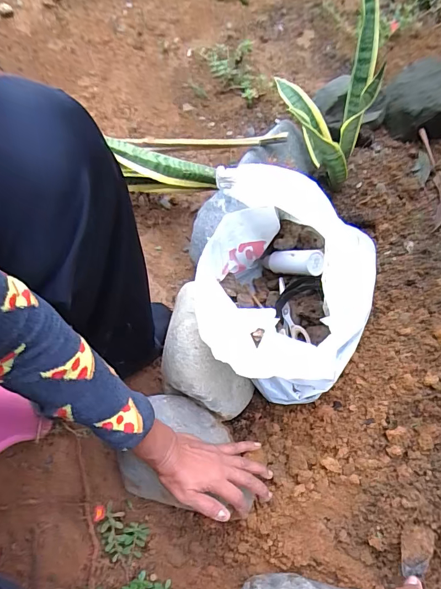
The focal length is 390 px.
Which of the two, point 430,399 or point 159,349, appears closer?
point 430,399

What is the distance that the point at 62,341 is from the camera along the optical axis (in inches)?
13.60

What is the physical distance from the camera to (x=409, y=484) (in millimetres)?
475

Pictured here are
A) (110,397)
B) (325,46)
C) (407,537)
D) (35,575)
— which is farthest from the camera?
(325,46)

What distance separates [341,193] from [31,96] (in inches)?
22.68

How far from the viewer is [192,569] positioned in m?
0.547

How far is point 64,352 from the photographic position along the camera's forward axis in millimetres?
347

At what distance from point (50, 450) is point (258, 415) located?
345 mm

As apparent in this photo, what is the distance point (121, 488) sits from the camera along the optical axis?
1.971 ft

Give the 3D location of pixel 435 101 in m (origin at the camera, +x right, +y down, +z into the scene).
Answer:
(0.419, -0.363, 0.765)

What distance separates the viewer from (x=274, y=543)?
0.529 meters

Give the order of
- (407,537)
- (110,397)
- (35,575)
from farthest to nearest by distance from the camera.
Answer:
(35,575) > (407,537) > (110,397)

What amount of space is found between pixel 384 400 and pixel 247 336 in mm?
232

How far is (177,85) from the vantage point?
930 millimetres

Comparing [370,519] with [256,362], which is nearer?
[256,362]

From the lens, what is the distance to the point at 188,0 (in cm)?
101.1

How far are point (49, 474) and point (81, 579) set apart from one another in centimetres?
16.6

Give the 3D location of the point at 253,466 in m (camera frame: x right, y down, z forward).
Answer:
(0.045, 0.241, 0.502)

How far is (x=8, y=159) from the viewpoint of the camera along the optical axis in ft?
1.074

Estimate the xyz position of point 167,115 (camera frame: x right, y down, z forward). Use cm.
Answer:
(-10.1, -36.1, 90.6)

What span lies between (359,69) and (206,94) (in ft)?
1.196

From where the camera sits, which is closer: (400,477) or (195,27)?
(400,477)

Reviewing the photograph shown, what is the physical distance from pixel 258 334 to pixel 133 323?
0.184 meters
